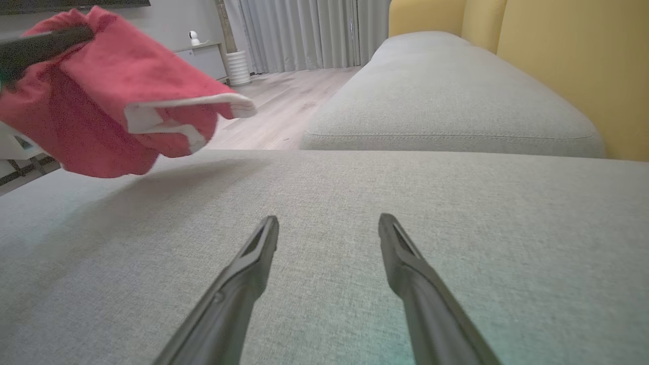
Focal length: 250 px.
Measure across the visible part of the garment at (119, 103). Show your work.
True size: about 14.9 cm
Endpoints: (75, 172), (159, 43)
Apparent size = sqrt((159 - 75)^2 + (172 - 43)^2) = 154 px
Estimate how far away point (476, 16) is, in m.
1.49
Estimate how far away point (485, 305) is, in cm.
12.7
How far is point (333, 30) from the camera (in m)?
3.08
